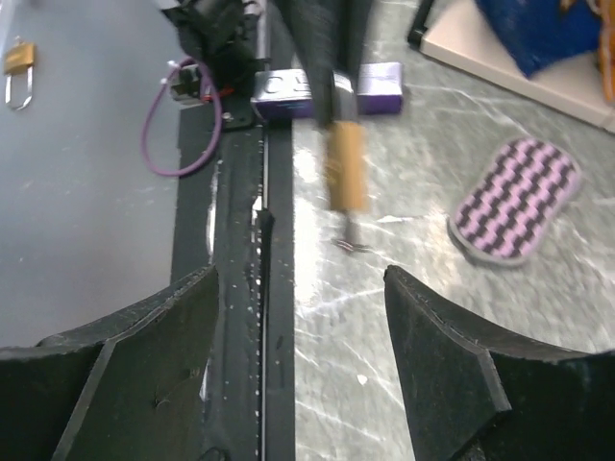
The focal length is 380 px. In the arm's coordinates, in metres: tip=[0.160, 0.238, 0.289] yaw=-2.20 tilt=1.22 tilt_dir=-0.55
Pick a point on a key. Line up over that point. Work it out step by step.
Key: at (348, 239)
Going straight down, the gripper lands at: (362, 330)
Error right in the image: about -0.013 m
Error up in the image: about 0.103 m
Image right, in the arm's axes = (cos(yaw), sin(yaw)) = (cos(-2.20), sin(-2.20)) = (-0.589, -0.808)
Image up, in the arm's axes = (-sin(yaw), cos(yaw)) = (0.808, -0.589)
Move = error right * image right + error up * image up = -0.013 * (-0.589, -0.808) + 0.103 * (0.808, -0.589) = (0.091, -0.050) m
Target = tip + move = (0.160, 0.238) + (0.091, -0.050) = (0.251, 0.188) m
Length of the move = sqrt(0.091^2 + (-0.050)^2) = 0.104 m
Lined up already (within 0.02 m)? 0.104 >= 0.02, so no
